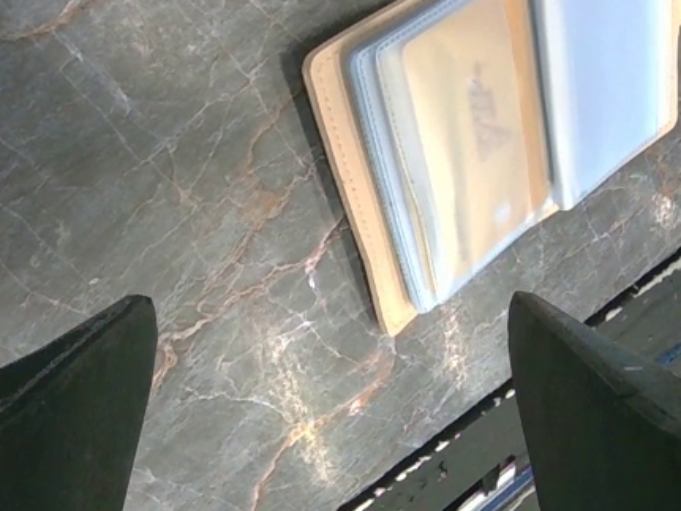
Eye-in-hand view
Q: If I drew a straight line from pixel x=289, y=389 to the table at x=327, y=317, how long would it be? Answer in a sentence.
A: The 3D distance between pixel x=289, y=389 and the table at x=327, y=317 comes to 2.7 cm.
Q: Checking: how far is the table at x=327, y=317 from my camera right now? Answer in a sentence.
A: From the viewpoint of this photo, the table at x=327, y=317 is 22.2 cm away.
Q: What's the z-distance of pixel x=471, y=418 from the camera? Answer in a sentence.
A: The distance between the lens and pixel x=471, y=418 is 29.5 cm.
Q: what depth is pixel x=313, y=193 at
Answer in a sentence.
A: Relative to the camera, pixel x=313, y=193 sits at a depth of 20.0 cm.
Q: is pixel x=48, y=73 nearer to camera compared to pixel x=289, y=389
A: yes
